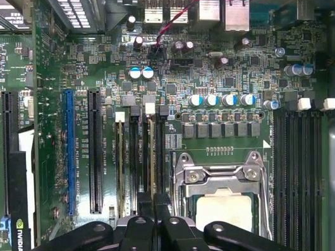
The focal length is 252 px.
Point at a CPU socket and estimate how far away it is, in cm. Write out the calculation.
Pixel: (222, 206)
Opposite edges: (172, 197), (268, 194)
Size in pixels = √((268 − 172)² + (197 − 194)²) = 96 px
True size ≈ 7.7 cm
Depth = focal length × true size ÷ size in pixels = 252 × 7.7 ÷ 96 = 20.2 cm
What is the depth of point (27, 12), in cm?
12.0
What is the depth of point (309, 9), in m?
0.173
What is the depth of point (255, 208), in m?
0.193
